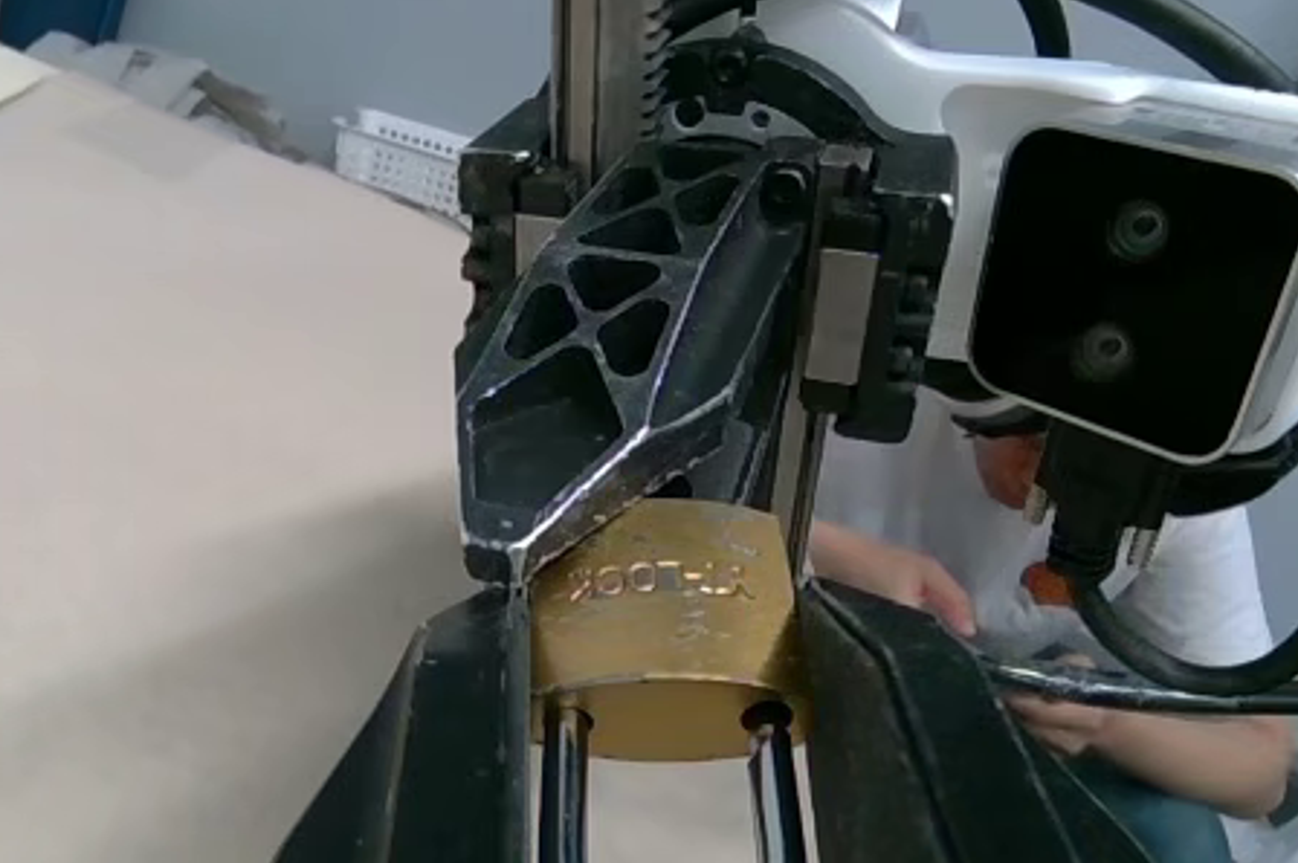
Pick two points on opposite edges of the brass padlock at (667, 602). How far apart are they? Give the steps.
True span: about 2.3 cm
Edge pixels: (665, 499), (671, 759)
Apparent span = sqrt((671 - 665)^2 + (759 - 499)^2) = 260 px
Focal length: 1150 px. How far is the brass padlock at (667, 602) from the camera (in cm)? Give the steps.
Distance = focal length * true span / apparent span = 1150 * 2.3 / 260 = 10.2 cm
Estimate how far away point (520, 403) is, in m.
0.11
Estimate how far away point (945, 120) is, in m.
0.16
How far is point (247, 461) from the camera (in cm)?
33.7
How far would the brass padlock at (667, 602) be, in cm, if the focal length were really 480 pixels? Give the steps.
Distance = focal length * true span / apparent span = 480 * 2.3 / 260 = 4.2 cm
